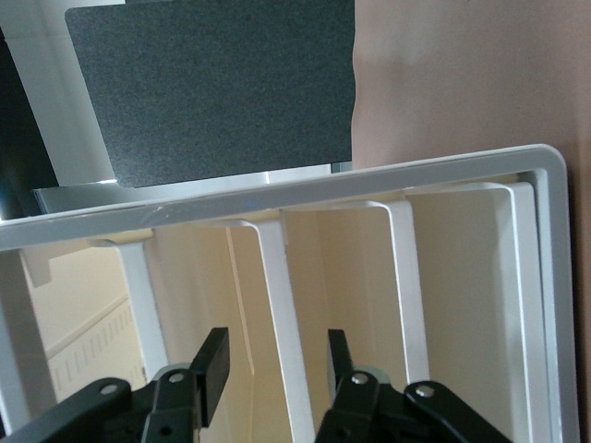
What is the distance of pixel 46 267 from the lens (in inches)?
7.68

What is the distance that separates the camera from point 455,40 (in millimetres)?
272

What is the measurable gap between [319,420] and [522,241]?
0.502 ft

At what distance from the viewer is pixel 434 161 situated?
0.174m

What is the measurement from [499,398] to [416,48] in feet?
0.982

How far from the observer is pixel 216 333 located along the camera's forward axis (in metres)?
0.153

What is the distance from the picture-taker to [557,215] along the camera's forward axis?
184 millimetres

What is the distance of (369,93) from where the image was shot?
486 millimetres

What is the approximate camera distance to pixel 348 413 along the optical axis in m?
0.092

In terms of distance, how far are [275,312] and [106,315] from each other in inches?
6.14

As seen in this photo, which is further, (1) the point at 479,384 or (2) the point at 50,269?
(1) the point at 479,384

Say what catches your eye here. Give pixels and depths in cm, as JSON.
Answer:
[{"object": "white divider", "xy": [282, 314], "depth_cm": 17.6}]

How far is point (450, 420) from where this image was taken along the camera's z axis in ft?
0.313

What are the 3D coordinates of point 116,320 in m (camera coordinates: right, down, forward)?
(-0.141, 0.074, 0.276)

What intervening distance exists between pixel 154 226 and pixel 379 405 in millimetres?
120

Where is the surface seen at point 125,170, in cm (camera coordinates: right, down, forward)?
(-127.3, -40.6, 261.6)

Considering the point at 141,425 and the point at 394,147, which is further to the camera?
the point at 394,147
